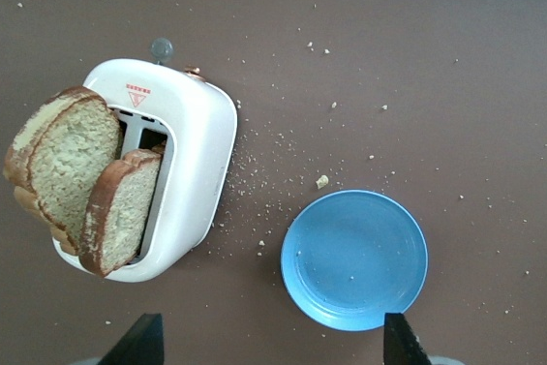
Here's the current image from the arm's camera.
<question>If the gripper pulled the slice seen at (x=119, y=201) sideways toward itself, which way would the slice seen at (x=119, y=201) slide, right or left, from the camera's view?</question>
<answer>right</answer>
<question>If the camera image were accidentally flipped horizontally once, which side of the gripper would the toaster seen at (x=163, y=105) be on, left or right?</question>
<answer>right</answer>
